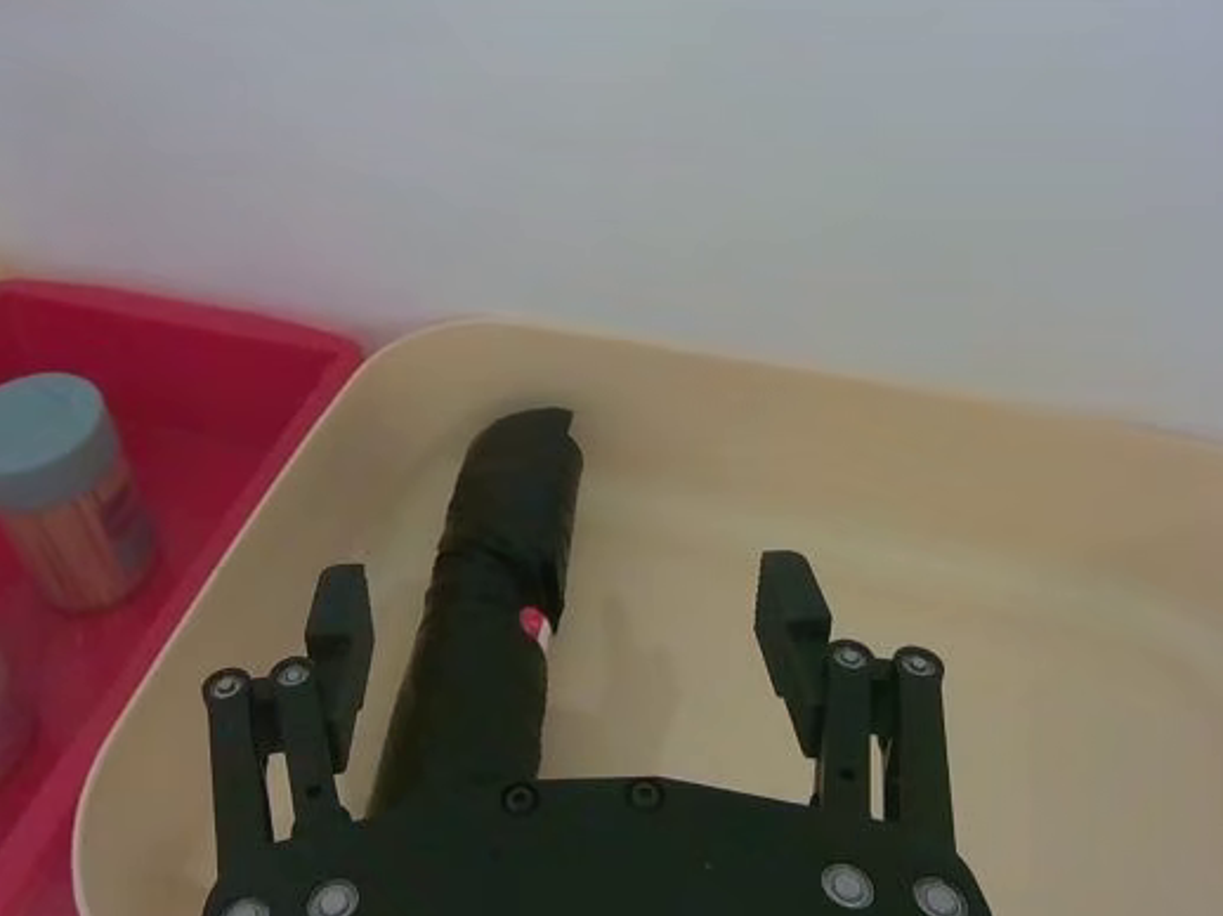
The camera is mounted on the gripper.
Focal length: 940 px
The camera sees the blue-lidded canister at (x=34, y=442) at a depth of 12.1 inches.
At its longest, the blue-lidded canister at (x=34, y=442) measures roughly 3.6 inches.
